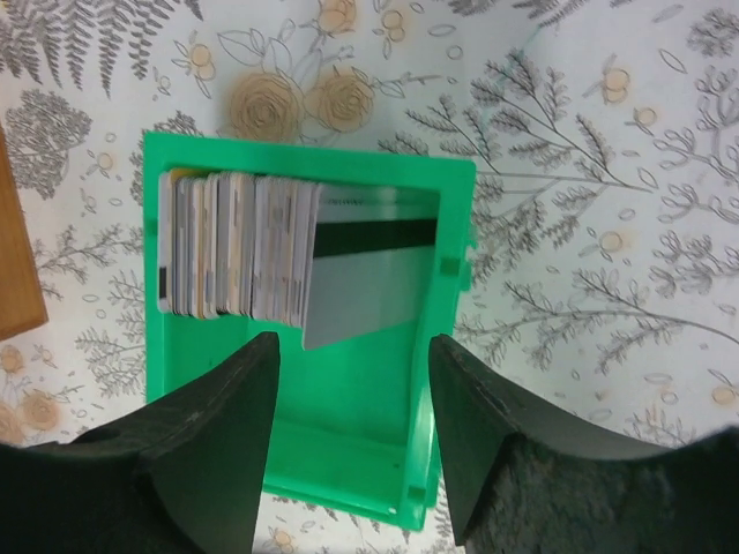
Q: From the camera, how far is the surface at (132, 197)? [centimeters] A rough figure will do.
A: about 27 cm
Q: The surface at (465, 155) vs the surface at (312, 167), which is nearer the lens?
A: the surface at (312, 167)
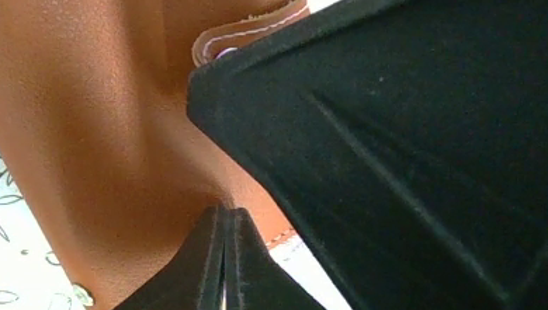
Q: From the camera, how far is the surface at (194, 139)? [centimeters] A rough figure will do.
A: about 14 cm
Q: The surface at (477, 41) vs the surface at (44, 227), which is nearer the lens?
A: the surface at (477, 41)
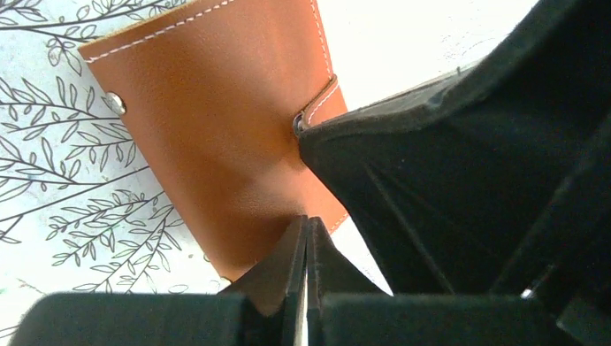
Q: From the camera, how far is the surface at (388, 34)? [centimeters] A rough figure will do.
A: about 20 cm
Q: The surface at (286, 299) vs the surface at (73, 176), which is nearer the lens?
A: the surface at (286, 299)
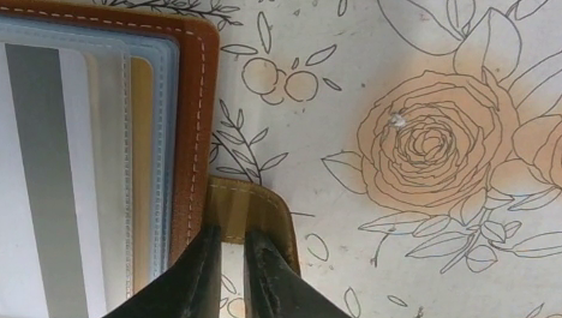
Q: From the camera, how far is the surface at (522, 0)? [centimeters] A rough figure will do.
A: about 12 cm
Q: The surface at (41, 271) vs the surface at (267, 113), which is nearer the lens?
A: the surface at (267, 113)
